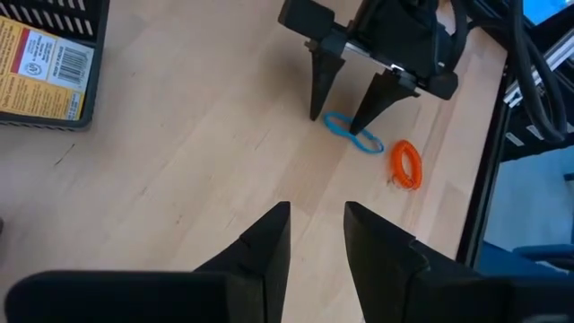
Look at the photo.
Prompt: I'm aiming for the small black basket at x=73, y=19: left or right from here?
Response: left

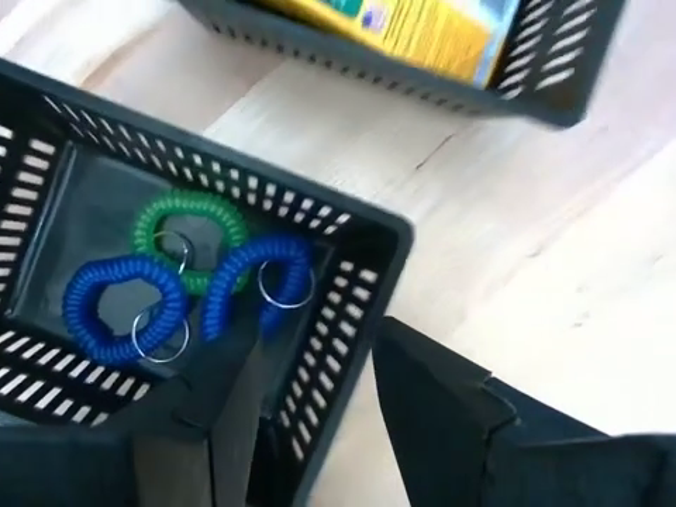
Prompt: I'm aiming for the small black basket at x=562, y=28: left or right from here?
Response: right

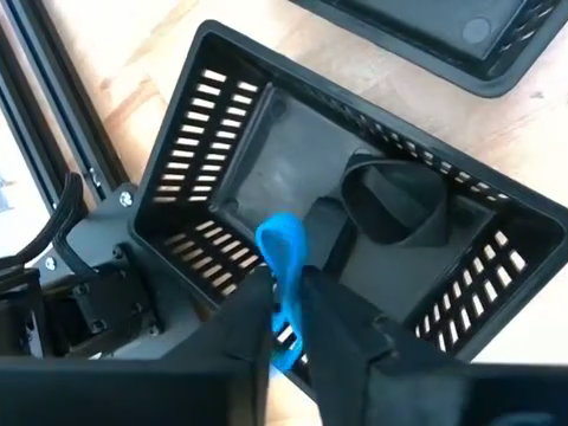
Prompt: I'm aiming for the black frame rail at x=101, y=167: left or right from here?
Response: left

